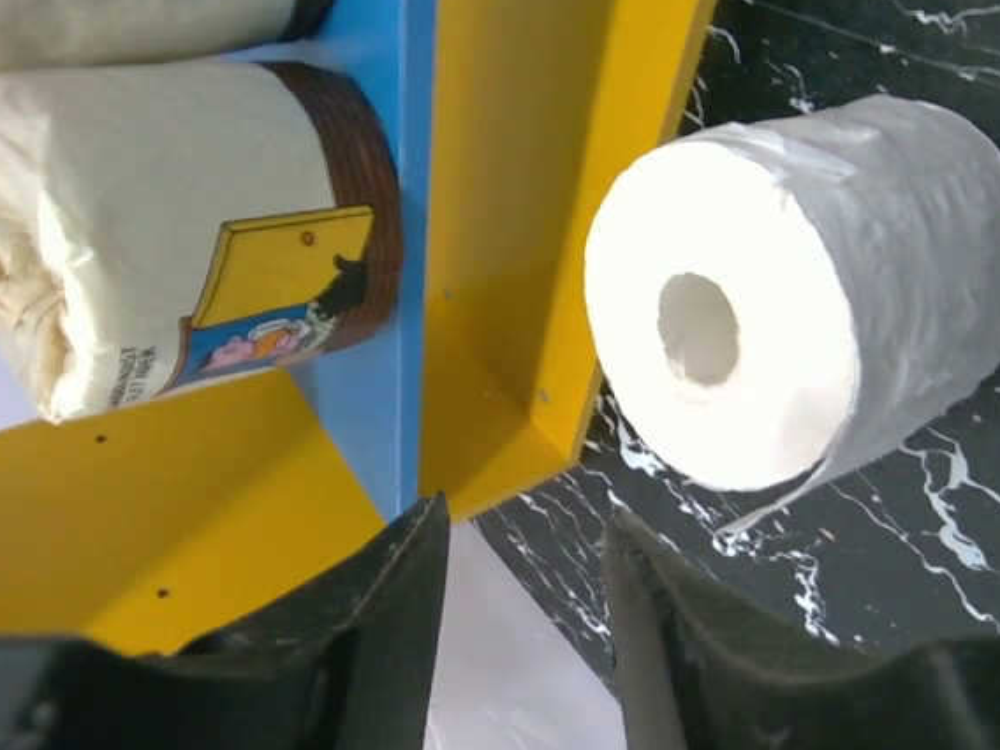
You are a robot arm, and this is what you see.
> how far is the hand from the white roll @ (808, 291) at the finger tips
About 9.4 centimetres straight-line.
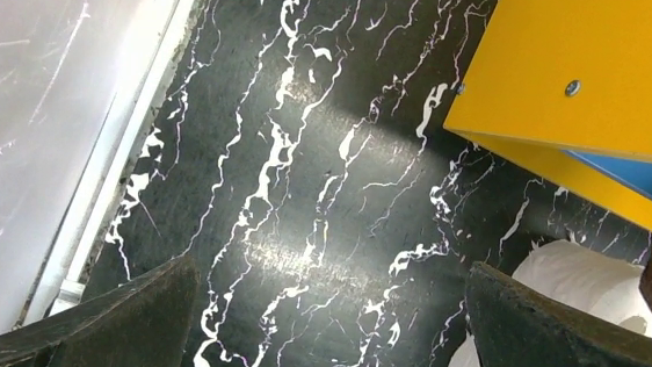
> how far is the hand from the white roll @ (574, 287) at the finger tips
About 34.0 centimetres straight-line.
